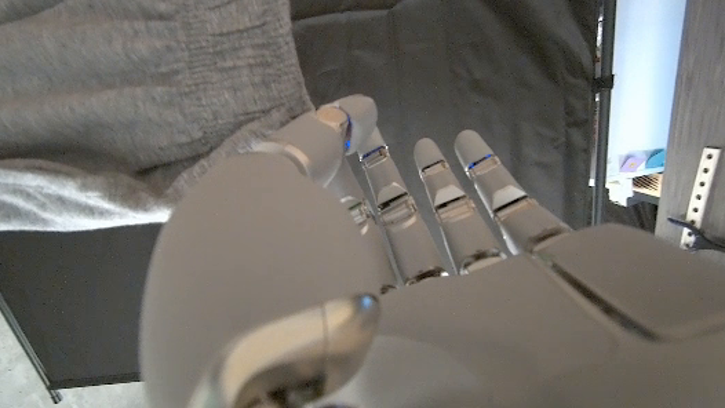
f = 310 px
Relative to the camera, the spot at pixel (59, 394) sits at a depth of 0.94 metres.
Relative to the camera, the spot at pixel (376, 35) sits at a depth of 0.62 metres.
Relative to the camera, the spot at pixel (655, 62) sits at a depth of 1.16 metres.
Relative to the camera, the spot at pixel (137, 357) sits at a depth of 0.85 metres.
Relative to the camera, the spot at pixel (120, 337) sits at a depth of 0.83 metres.
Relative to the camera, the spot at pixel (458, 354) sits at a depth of 0.06 metres.
